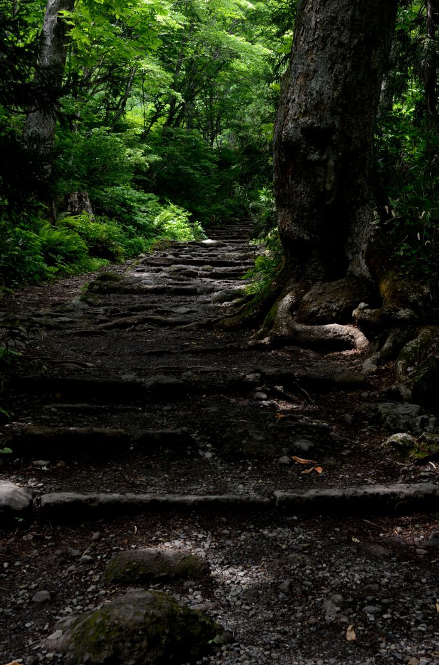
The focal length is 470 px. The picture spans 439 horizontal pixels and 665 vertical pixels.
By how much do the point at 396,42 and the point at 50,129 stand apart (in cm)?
720

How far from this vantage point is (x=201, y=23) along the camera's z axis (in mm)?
19857

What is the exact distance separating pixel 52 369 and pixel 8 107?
2414 mm

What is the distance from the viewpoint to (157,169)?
760 inches

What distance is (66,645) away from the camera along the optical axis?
181 centimetres

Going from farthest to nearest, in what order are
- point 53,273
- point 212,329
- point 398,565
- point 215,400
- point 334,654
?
1. point 53,273
2. point 212,329
3. point 215,400
4. point 398,565
5. point 334,654

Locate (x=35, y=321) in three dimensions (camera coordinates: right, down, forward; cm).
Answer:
(-258, -16, 655)

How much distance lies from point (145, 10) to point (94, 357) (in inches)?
427

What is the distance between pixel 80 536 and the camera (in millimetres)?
2597

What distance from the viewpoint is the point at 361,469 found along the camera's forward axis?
338cm

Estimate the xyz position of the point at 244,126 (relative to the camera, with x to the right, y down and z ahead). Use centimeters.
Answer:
(79, -644, 1454)

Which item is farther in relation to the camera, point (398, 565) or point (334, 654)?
point (398, 565)

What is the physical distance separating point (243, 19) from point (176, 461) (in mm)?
24412

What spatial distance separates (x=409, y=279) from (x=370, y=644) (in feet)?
12.1

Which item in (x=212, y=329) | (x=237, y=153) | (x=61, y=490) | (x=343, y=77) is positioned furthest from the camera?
(x=237, y=153)

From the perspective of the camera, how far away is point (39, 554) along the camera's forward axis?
2.45 m

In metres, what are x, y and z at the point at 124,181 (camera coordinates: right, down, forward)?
(-3.09, -4.92, 15.10)

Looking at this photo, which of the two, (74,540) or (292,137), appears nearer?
(74,540)

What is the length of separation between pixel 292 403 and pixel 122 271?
8168mm

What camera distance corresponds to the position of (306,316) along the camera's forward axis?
231 inches

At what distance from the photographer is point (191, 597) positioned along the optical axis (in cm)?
217

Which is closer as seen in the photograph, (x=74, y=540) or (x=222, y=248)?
(x=74, y=540)

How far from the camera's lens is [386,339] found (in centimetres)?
495
